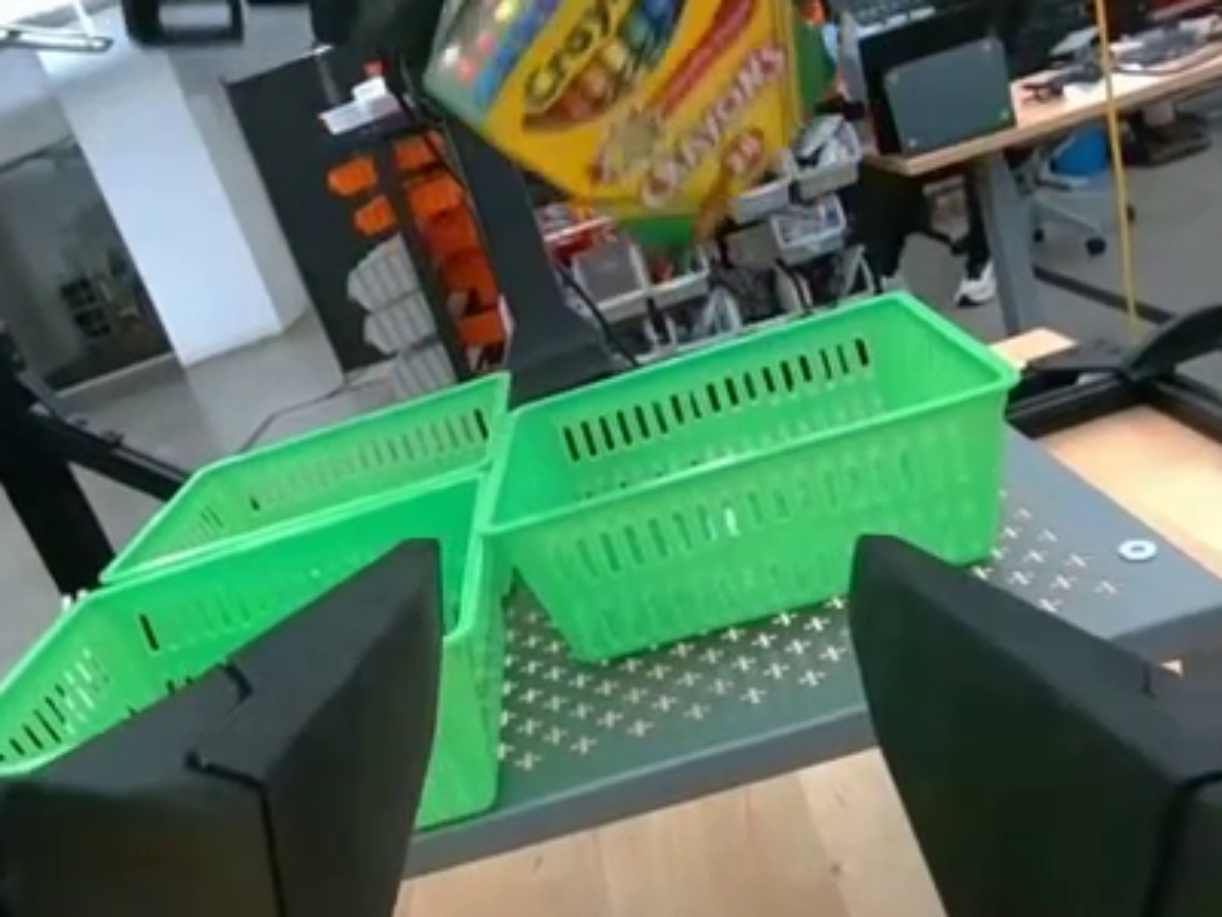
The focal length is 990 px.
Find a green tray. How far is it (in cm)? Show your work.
Position in the image: (698, 478)
Opposite edges: (493, 544), (1001, 409)
Span in the image = √((1001 − 493)² + (544 − 409)²) = 526 px
Actual span ≈ 14.5 cm
Depth = focal length × actual span ÷ span in the image = 990 × 14.5 ÷ 526 = 27.3 cm
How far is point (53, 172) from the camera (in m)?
4.486
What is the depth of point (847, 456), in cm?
27.2
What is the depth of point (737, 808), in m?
0.438
